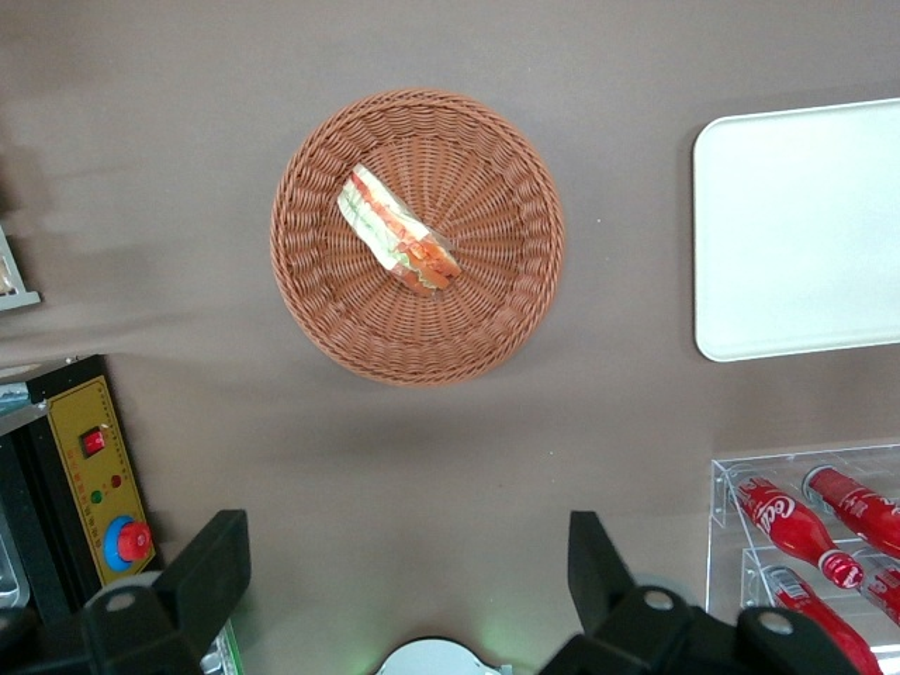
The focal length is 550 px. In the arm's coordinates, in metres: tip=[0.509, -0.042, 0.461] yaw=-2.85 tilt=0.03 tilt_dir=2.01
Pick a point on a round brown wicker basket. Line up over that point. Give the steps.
Round brown wicker basket: at (484, 315)
Where the gripper would land: (438, 315)
Offset right in the image ≈ 0.051 m
Offset up in the image ≈ -0.001 m
Image right, in the arm's axes = (cos(yaw), sin(yaw)) = (cos(-2.85), sin(-2.85)) = (-0.958, -0.287)
Image up, in the arm's axes = (-sin(yaw), cos(yaw)) = (0.287, -0.958)
Move = offset right × image right + offset up × image up = 0.051 × (-0.958, -0.287) + (-0.001) × (0.287, -0.958) = (-0.049, -0.014) m
Goal = tip + move = (0.509, -0.042) + (-0.049, -0.014) = (0.460, -0.056) m
Distance to move = √((-0.049)² + (-0.014)²) = 0.051 m
Lined up before moving (within 0.02 m)? 0.051 ≥ 0.02, so no
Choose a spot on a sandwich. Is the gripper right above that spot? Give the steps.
Sandwich: at (397, 231)
Where the gripper would land: (438, 315)
Offset right in the image ≈ -0.032 m
Offset up in the image ≈ 0.090 m
Image right, in the arm's axes = (cos(yaw), sin(yaw)) = (cos(-2.85), sin(-2.85)) = (-0.958, -0.287)
Image up, in the arm's axes = (-sin(yaw), cos(yaw)) = (0.287, -0.958)
Move = offset right × image right + offset up × image up = -0.032 × (-0.958, -0.287) + 0.090 × (0.287, -0.958) = (0.056, -0.077) m
Goal = tip + move = (0.509, -0.042) + (0.056, -0.077) = (0.565, -0.119) m
Distance to move = √(0.056² + (-0.077)²) = 0.095 m
Lined up (within 0.02 m)? 0.095 ≥ 0.02, so no
